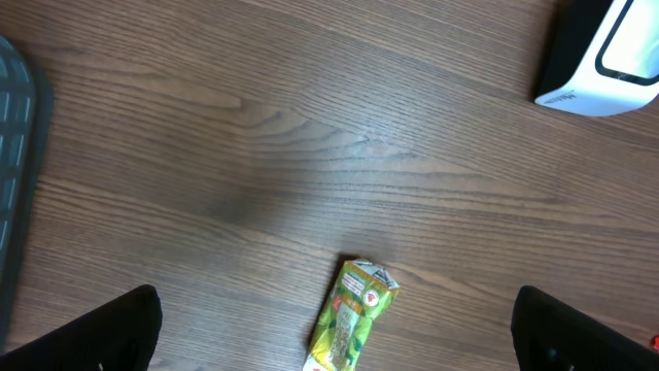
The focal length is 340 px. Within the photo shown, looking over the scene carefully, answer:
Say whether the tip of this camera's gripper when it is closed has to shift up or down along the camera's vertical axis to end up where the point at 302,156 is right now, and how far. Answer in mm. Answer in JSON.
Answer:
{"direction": "up", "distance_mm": 65}

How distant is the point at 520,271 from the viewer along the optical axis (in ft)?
1.30

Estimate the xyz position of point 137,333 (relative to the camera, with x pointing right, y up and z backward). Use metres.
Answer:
(-0.049, -0.037, -0.083)

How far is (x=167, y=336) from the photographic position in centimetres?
34.8

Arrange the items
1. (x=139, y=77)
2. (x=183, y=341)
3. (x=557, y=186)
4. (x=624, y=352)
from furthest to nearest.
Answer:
1. (x=557, y=186)
2. (x=183, y=341)
3. (x=139, y=77)
4. (x=624, y=352)

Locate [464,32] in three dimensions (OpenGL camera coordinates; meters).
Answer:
(0.140, 0.162, -0.349)

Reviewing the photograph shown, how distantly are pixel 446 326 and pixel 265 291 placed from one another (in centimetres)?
21.6

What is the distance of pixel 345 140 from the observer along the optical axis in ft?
1.14

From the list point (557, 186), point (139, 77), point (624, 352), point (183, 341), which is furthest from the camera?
point (557, 186)

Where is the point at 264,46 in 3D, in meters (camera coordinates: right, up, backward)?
(-0.065, 0.135, -0.323)

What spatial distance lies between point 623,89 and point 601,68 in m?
0.03

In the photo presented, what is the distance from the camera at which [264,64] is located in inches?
12.82

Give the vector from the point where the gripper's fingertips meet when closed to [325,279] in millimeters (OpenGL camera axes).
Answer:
(-5, -68, -268)

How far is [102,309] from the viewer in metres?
0.08

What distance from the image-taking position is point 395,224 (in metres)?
0.37

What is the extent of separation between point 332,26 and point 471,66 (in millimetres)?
153

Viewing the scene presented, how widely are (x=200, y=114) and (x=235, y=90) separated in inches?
1.63

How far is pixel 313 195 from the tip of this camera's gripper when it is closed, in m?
0.26

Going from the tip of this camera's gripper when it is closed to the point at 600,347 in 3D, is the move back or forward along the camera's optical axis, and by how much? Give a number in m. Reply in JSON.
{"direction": "back", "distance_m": 0.033}

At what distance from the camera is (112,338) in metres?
0.07

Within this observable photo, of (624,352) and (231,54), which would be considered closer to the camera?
(624,352)

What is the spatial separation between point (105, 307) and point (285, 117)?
0.902ft

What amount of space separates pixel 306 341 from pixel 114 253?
219 millimetres

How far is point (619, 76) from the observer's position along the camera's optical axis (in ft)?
1.00

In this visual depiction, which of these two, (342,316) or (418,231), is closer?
(342,316)

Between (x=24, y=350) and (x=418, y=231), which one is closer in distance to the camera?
(x=24, y=350)

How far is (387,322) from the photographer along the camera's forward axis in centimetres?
38.0
